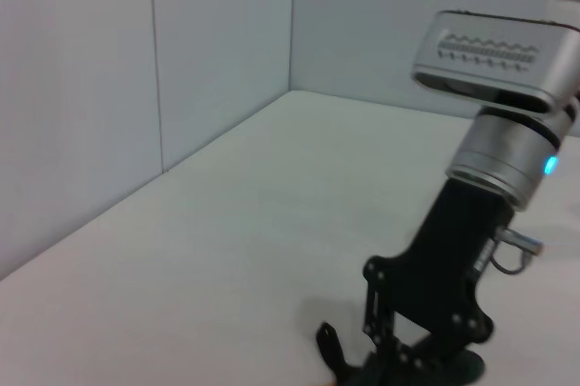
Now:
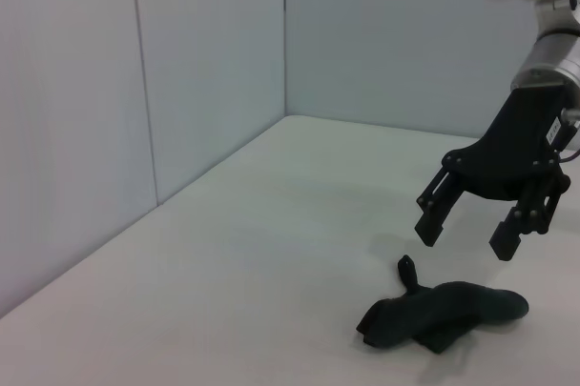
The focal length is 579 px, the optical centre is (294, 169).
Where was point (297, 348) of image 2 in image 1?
[300, 313]
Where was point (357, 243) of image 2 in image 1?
[359, 217]
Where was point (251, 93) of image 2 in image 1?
[256, 66]
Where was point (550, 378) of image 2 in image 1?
[546, 351]
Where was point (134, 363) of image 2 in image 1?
[142, 322]
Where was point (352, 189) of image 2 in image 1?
[355, 164]
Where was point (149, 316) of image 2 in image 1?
[155, 278]
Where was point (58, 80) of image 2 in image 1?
[71, 41]
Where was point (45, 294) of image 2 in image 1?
[52, 253]
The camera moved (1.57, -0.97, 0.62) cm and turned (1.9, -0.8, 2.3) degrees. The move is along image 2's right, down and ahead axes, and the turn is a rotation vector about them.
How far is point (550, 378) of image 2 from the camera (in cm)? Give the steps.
Same point in image 1: (546, 351)
Lens distortion: small
Corrected for the turn = (546, 351) rotated by (-1.9, 0.8, -2.3) degrees = (566, 363)
Disparity in x = 566 − 550 = 16 px
Pixels from centre = 566 − 294 = 272 px
Depth = (focal length × move right − pixels from centre × move ahead) / disparity = (579 × 1.57 − 272 × 0.62) / 16 = (909.03 − 168.64) / 16 = 740.39 / 16 = 46.3 cm
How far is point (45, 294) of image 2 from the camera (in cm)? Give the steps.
Same point in image 1: (52, 253)
Lens distortion: small
Corrected for the turn = (52, 253) rotated by (-1.9, 0.8, -2.3) degrees = (64, 282)
Disparity in x = 64 − 45 = 19 px
Pixels from centre = 64 − 294 = -230 px
Depth = (focal length × move right − pixels from centre × move ahead) / disparity = (579 × 1.57 − (-230) × 0.62) / 19 = (909.03 − (-142.6)) / 19 = 1051.63 / 19 = 55.3 cm
